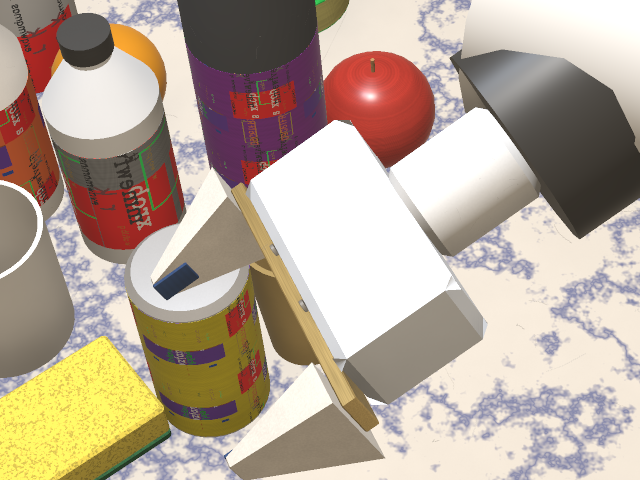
distance from camera to the bottle seen at (x=111, y=140) - 86.4 cm
sensor-to-point (x=380, y=463) distance - 85.1 cm
farther target (point (x=390, y=287), the can seen at (x=200, y=344)) - The can seen at (x=200, y=344)
range to point (x=463, y=373) - 88.4 cm
depth reading for point (x=404, y=81) - 94.2 cm
range to point (x=305, y=403) - 51.8 cm
distance camera to point (x=55, y=368) - 87.0 cm
point (x=275, y=61) distance from lens - 83.5 cm
